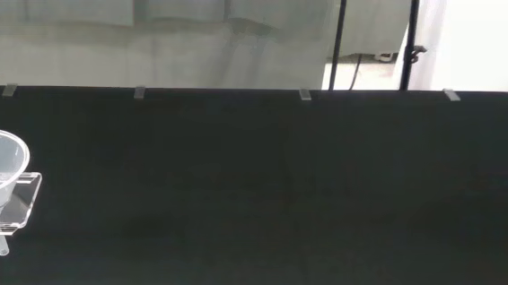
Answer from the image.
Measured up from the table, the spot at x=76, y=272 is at 0.0 cm.
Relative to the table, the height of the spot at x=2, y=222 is 18.2 cm.
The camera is 49.4 cm above the table.
